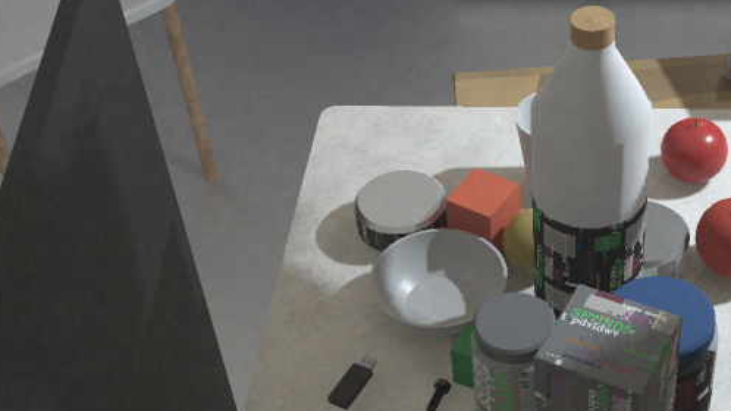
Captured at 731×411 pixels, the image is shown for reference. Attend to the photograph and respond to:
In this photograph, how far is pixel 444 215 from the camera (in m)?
1.161

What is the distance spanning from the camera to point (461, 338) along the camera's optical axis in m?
1.031

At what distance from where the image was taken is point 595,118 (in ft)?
2.909

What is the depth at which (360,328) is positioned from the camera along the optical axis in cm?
110.6

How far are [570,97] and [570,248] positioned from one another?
132 mm

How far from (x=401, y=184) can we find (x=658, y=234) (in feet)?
0.788

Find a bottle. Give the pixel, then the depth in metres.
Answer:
(589, 166), 0.904 metres

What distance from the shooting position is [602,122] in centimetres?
88.7

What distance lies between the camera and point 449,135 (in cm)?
128.3

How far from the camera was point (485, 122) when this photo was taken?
1293 mm

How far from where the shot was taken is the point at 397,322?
106.4cm

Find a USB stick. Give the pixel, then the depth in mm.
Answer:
(353, 383), 1051 mm

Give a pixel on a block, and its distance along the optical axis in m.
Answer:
(483, 206), 1.116 m

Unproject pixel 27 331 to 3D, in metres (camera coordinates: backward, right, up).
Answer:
(-0.979, -0.252, -0.094)

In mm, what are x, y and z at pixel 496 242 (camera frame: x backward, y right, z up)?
(-1135, 117, -33)
